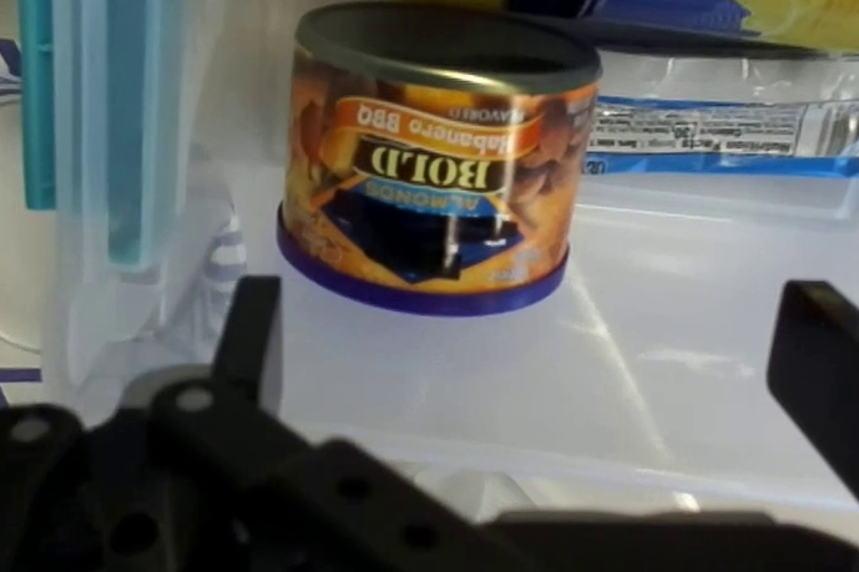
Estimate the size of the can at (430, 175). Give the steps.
Physical span ≈ 8.1 cm
Edge pixels: (412, 312), (454, 8)
Apparent span = √((454 − 412)² + (312 − 8)²) = 307 px
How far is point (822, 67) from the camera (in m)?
0.271
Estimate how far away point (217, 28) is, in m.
0.295
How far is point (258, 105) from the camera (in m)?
0.304
